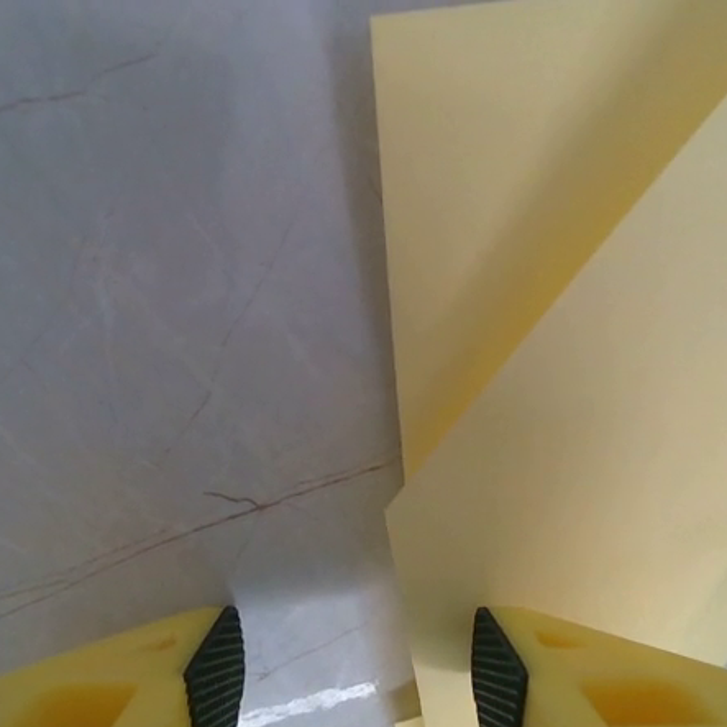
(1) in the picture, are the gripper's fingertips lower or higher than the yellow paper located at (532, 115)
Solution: lower
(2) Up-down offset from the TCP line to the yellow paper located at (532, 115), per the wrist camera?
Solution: up: 6.9 cm
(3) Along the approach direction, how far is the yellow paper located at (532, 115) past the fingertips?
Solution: 2.2 cm
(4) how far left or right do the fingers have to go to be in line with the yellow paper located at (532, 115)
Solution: right: 2.3 cm
